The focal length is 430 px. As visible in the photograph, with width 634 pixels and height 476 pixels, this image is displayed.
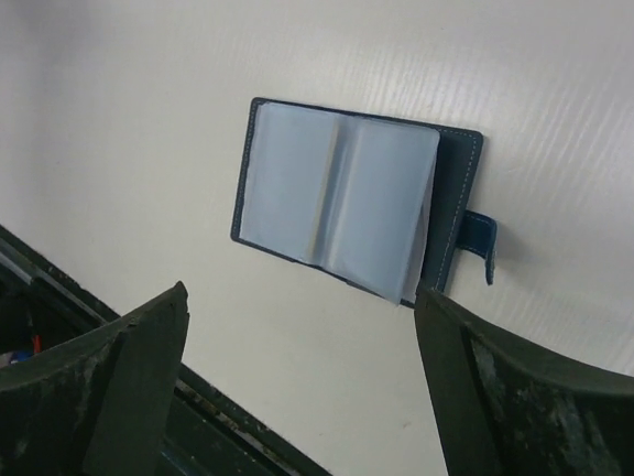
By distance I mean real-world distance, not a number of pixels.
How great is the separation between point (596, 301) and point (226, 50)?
0.923ft

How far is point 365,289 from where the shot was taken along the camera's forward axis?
0.853 feet

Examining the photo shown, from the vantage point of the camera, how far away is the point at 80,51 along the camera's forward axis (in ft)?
1.305

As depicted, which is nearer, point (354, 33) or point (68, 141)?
point (354, 33)

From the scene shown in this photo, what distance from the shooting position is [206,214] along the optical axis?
1.106 feet

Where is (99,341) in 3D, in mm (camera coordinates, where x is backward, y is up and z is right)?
(-97, -23, -49)

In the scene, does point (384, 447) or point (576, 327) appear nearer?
point (576, 327)

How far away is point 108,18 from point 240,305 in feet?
0.906

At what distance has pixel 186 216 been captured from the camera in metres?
0.349

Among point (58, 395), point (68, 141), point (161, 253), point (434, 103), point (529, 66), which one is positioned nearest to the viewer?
point (58, 395)

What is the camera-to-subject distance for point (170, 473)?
1.290 feet

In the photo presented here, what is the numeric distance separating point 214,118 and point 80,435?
276mm

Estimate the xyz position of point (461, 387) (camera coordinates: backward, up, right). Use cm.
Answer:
(-10.1, -3.5, 3.4)

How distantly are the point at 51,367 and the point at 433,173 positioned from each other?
190 millimetres

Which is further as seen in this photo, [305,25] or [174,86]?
[174,86]

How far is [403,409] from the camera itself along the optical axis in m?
0.270

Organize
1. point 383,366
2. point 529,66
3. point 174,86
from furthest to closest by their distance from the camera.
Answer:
point 174,86 → point 383,366 → point 529,66

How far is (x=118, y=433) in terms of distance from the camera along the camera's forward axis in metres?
0.096

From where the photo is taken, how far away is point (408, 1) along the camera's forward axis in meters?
0.242

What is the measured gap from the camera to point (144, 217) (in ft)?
1.232

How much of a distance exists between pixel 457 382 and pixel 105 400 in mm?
80

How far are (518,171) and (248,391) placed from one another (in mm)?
248

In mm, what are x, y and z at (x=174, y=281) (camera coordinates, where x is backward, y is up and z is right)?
(-364, -37, -120)
